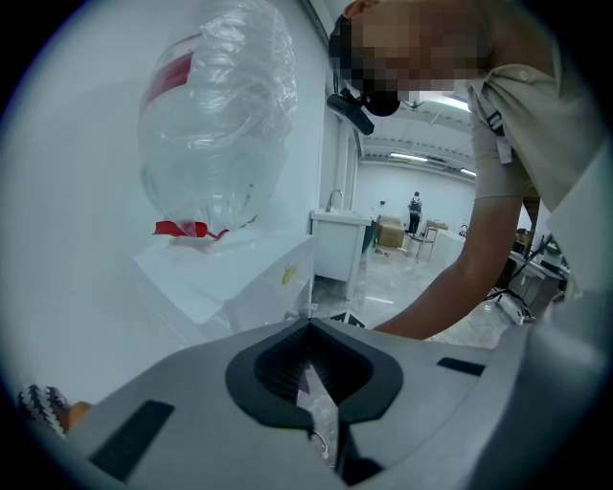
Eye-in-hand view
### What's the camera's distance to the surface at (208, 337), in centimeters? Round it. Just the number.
10

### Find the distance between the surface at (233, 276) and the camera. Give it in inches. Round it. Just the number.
6

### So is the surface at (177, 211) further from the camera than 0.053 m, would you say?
Yes

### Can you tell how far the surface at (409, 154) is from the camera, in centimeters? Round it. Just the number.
365

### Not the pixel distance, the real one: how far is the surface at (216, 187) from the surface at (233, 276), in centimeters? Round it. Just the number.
10

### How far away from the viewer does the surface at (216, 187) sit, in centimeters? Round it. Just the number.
14

